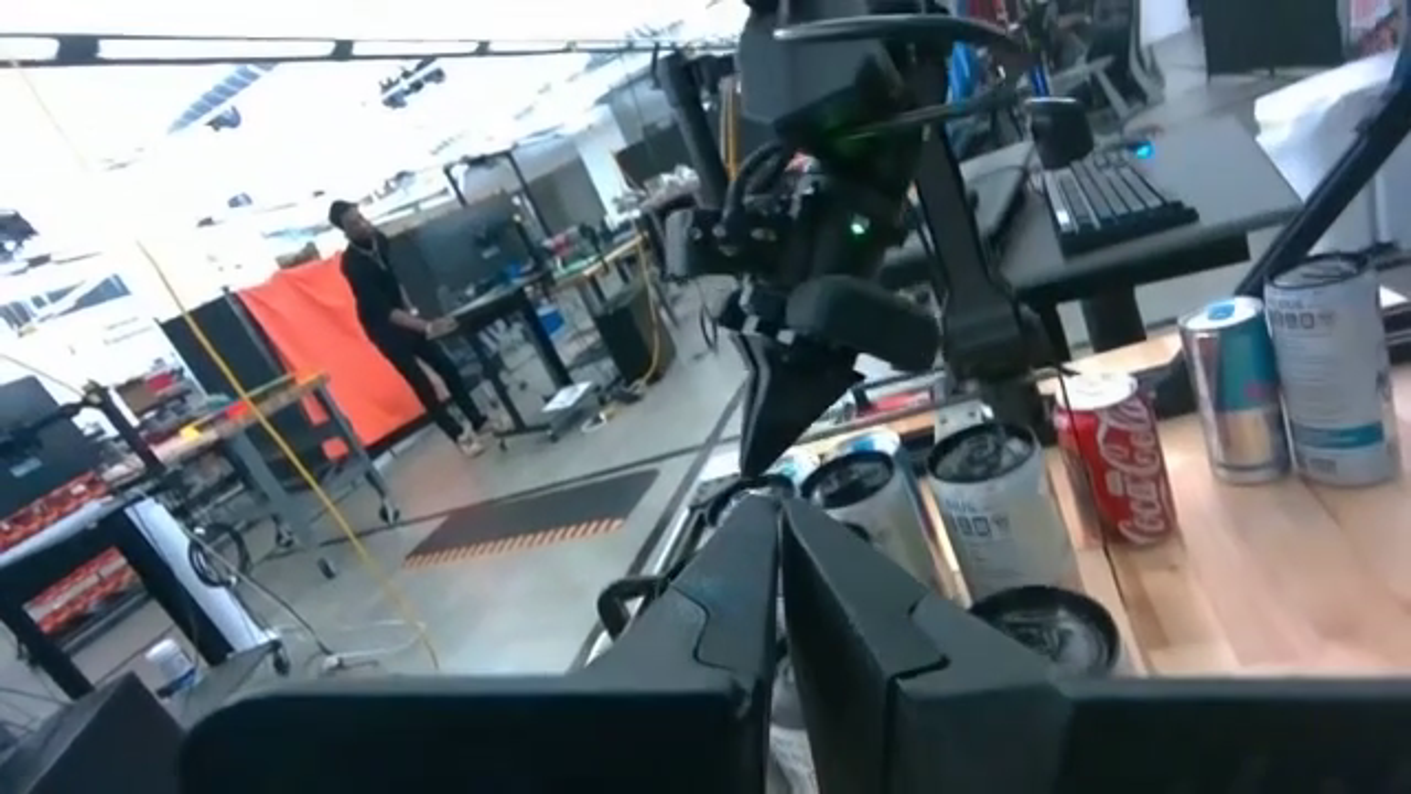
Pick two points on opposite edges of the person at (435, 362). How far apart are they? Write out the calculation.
True size ≈ 141.4 cm
Endpoints: (346, 247), (486, 427)
Apparent size = sqrt((486 - 346)^2 + (427 - 247)^2) = 228 px
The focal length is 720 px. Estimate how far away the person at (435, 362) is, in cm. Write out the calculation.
Depth = focal length * true size / apparent size = 720 * 141.4 / 228 = 446.5 cm
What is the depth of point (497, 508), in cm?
372.3
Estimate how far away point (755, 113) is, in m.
0.302
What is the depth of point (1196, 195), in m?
0.955
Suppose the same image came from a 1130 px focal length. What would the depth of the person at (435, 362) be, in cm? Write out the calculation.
Depth = focal length * true size / apparent size = 1130 * 141.4 / 228 = 700.8 cm
